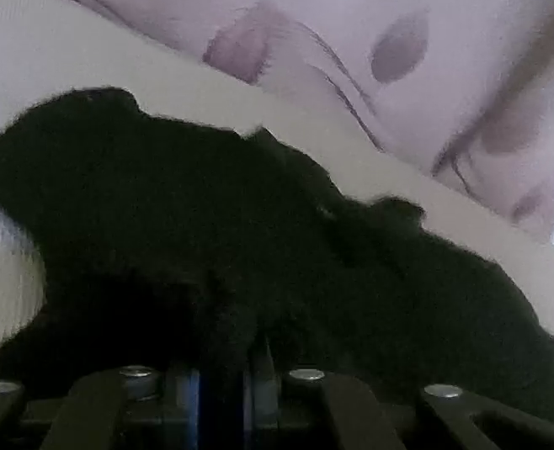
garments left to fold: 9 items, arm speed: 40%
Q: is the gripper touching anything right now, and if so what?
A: Looks like the black fabric
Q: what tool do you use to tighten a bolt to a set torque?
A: A torque wrench
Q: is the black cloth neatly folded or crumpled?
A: It's crumpled, with uneven bunched edges.
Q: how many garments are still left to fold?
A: There are 9 items left to fold.
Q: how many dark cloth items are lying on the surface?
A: There is one dark cloth item on the surface.
Q: Assess if the spot at (524, 9) is at a larger distance from the camera than the spot at (202, 225). (Y/N)
A: Y
